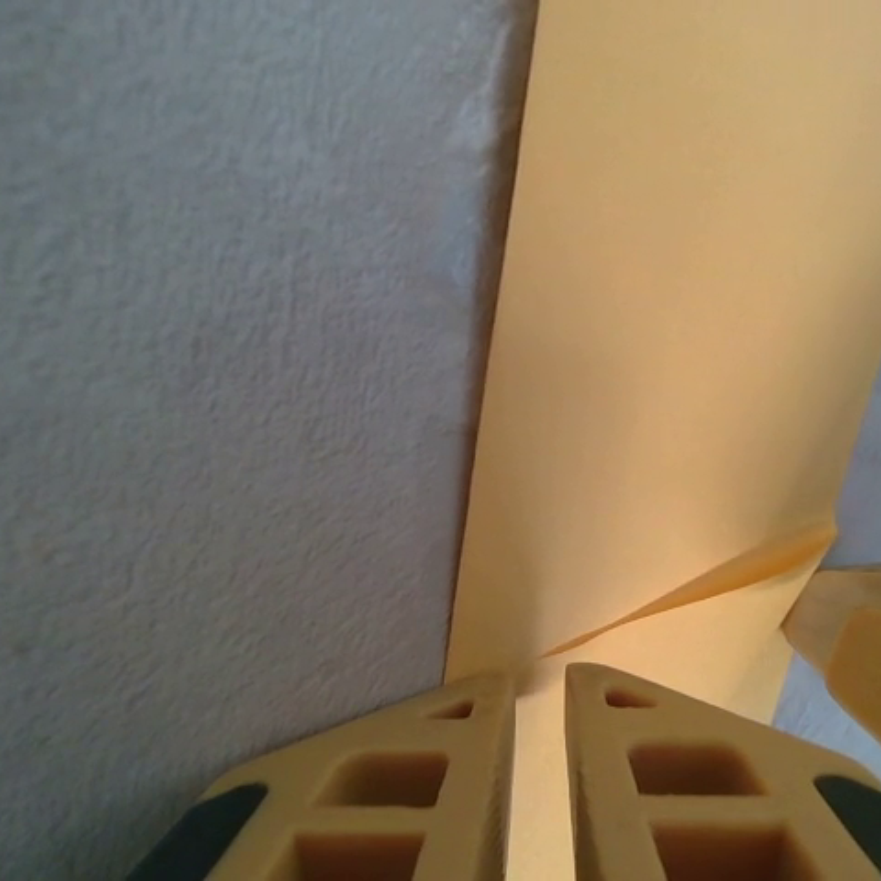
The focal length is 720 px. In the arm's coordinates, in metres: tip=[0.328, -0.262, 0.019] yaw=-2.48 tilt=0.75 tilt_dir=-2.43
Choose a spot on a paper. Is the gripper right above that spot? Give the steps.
Paper: at (720, 331)
Going straight down, the gripper lands at: (523, 689)
Error right in the image ≈ 0.034 m
Error up in the image ≈ 0.043 m
Image right, in the arm's axes = (cos(yaw), sin(yaw)) = (cos(-2.48), sin(-2.48)) = (-0.789, -0.614)
Image up, in the arm's axes = (-sin(yaw), cos(yaw)) = (0.614, -0.789)
Move = error right × image right + error up × image up = 0.034 × (-0.789, -0.614) + 0.043 × (0.614, -0.789) = (0.000, -0.055) m
Goal = tip + move = (0.328, -0.262) + (0.000, -0.055) = (0.328, -0.317) m
Length of the move = √(0.000² + (-0.055)²) = 0.055 m
Lined up (within 0.02 m)? 0.055 ≥ 0.02, so no
